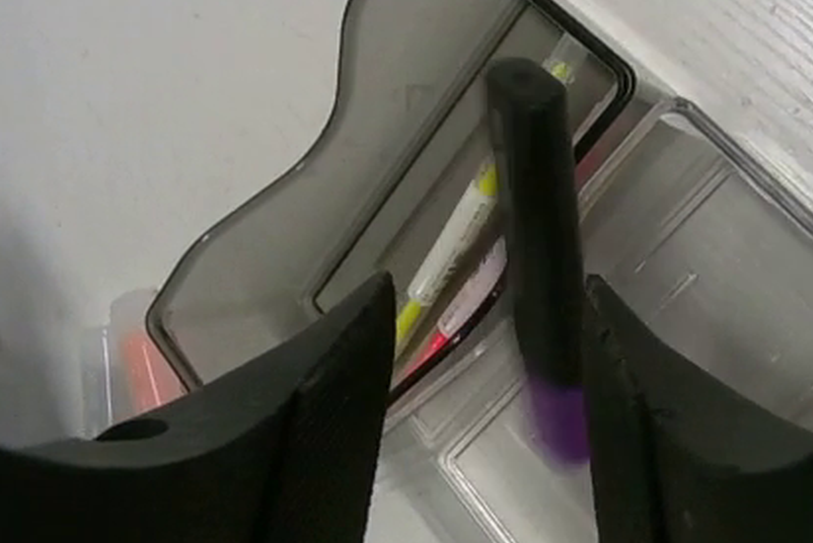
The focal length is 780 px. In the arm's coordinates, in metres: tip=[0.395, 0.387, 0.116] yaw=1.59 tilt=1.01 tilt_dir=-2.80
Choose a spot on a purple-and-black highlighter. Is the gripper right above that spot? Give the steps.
Purple-and-black highlighter: at (537, 237)
Where the gripper would land: (558, 284)
Error right in the picture ≈ -0.002 m
Error up in the picture ≈ 0.011 m
Picture right, in the arm's axes = (cos(yaw), sin(yaw)) = (cos(1.59), sin(1.59)) = (-0.019, 1.000)
Picture up, in the arm's axes = (-sin(yaw), cos(yaw)) = (-1.000, -0.019)
Move = error right * picture right + error up * picture up = -0.002 * (-0.019, 1.000) + 0.011 * (-1.000, -0.019) = (-0.011, -0.002) m
Goal = tip + move = (0.395, 0.387) + (-0.011, -0.002) = (0.384, 0.385) m
Length of the move = sqrt((-0.011)^2 + (-0.002)^2) = 0.011 m
Lined up (within 0.02 m)? 0.011 < 0.02, so yes
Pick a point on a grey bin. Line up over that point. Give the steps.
Grey bin: at (263, 267)
Where the gripper would land: (558, 284)
Error right in the picture ≈ -0.130 m
Error up in the picture ≈ 0.000 m
Picture right, in the arm's axes = (cos(yaw), sin(yaw)) = (cos(1.59), sin(1.59)) = (-0.019, 1.000)
Picture up, in the arm's axes = (-sin(yaw), cos(yaw)) = (-1.000, -0.019)
Move = error right * picture right + error up * picture up = -0.130 * (-0.019, 1.000) + 0.000 * (-1.000, -0.019) = (0.002, -0.130) m
Goal = tip + move = (0.395, 0.387) + (0.002, -0.130) = (0.397, 0.257) m
Length of the move = sqrt(0.002^2 + (-0.130)^2) = 0.130 m
Already lined up (within 0.02 m)? 0.130 >= 0.02, so no
